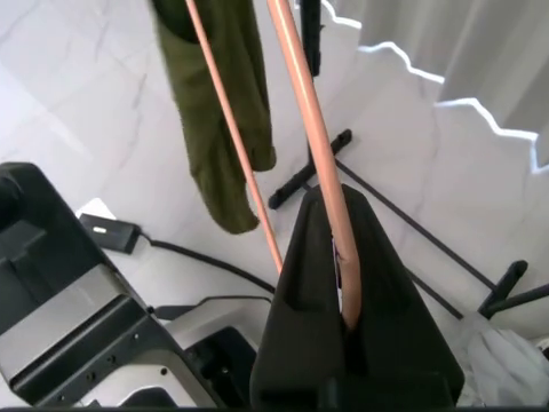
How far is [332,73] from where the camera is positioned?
1.488 meters

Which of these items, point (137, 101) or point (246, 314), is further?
point (137, 101)

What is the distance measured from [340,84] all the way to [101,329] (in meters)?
1.303

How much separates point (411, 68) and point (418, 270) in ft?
2.713

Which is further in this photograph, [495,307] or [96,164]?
[96,164]

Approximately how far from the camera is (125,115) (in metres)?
1.526

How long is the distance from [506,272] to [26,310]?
120.2 cm

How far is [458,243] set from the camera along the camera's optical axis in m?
1.149

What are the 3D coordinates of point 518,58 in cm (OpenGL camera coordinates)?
(76.4, 46.1, -108.8)

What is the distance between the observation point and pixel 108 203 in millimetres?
1355

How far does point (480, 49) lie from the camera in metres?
1.152

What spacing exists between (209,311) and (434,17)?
46.68 inches

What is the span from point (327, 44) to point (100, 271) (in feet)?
4.631

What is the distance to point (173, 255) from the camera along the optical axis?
1.250 metres

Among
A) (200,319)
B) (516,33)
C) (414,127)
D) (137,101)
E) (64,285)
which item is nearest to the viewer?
(64,285)

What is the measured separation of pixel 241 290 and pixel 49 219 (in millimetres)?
758

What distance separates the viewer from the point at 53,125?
1.520m

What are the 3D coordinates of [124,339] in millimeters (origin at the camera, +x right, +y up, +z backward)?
(-163, -145, -411)

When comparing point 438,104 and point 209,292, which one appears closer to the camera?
point 209,292

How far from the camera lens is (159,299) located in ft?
3.889

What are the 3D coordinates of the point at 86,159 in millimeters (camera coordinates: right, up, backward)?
(-709, 176, -1442)

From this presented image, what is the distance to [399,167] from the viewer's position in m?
1.283

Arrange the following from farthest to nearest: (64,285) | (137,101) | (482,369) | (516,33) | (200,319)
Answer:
1. (137,101)
2. (516,33)
3. (200,319)
4. (482,369)
5. (64,285)
